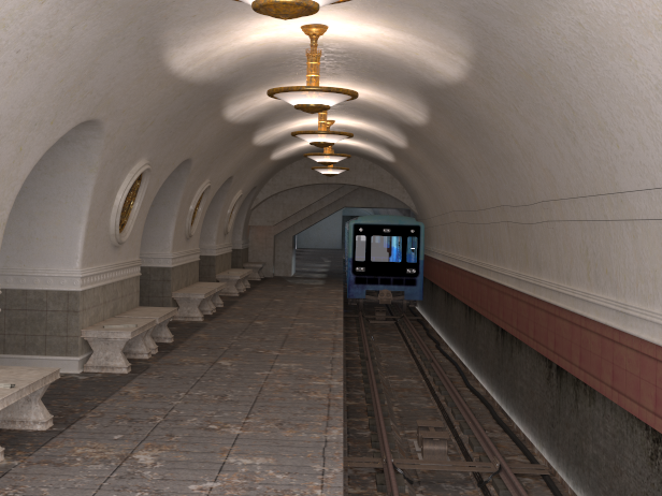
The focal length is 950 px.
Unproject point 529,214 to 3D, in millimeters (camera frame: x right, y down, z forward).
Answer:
(2519, -434, 12236)

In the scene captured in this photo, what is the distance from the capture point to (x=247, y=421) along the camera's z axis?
8839 millimetres

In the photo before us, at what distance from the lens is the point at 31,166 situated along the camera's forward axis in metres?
8.61

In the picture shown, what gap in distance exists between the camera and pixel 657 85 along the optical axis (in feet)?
20.3

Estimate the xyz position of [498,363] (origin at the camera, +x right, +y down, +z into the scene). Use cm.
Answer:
(274, 189, 1584)

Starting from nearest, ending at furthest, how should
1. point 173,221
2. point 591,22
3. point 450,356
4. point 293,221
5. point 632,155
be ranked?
point 591,22, point 632,155, point 173,221, point 450,356, point 293,221

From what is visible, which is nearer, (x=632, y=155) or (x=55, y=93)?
(x=632, y=155)

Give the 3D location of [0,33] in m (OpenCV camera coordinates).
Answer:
(-2.25, -1.46, 6.37)

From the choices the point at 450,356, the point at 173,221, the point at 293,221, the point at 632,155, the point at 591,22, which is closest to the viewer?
the point at 591,22

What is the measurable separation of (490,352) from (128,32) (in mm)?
10226

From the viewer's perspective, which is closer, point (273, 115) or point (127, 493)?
point (127, 493)

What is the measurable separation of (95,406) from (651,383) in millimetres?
5119

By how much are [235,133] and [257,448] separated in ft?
33.5

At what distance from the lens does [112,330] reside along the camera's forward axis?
11.3m

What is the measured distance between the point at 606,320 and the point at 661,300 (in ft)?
5.08

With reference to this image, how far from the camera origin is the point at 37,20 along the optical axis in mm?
6670

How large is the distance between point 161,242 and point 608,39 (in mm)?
11922

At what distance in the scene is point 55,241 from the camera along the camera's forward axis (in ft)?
36.6

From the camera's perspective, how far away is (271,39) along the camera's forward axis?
10.9 meters

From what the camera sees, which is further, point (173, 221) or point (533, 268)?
point (173, 221)

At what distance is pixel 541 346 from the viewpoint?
1203cm

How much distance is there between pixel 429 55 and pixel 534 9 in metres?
3.59

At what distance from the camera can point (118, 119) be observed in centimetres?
1037
